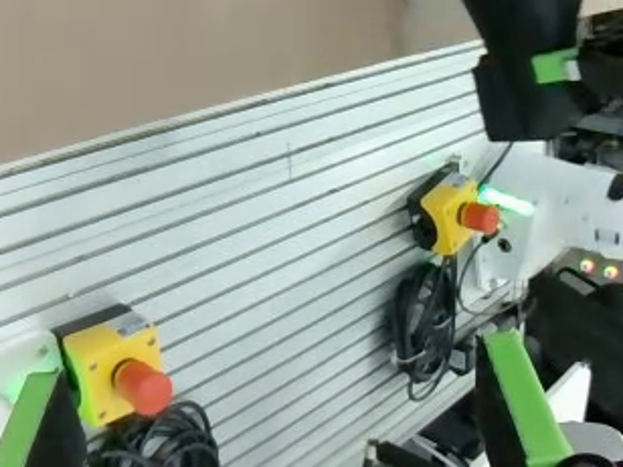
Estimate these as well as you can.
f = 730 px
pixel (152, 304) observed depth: 26.6 in
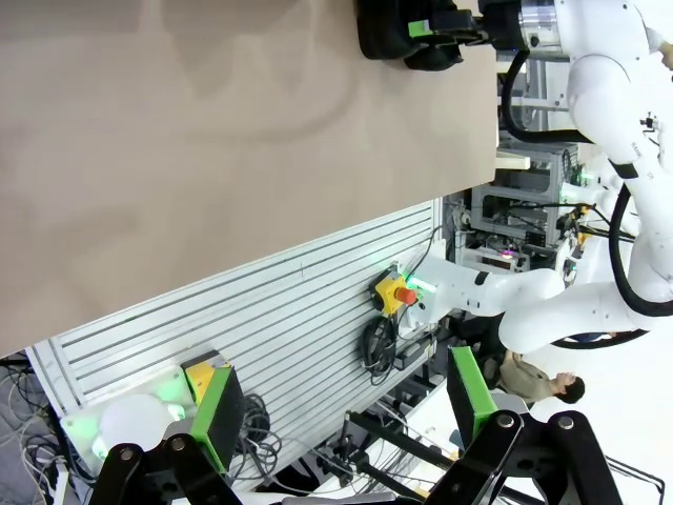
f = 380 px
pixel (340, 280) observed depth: 33.6 in
